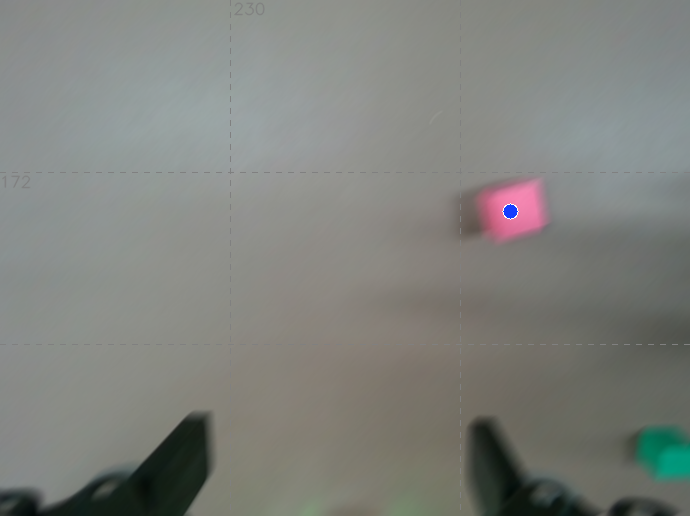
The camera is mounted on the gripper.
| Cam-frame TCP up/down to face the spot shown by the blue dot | up |
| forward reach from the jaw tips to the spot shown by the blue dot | 390 mm |
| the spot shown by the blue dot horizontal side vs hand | right |
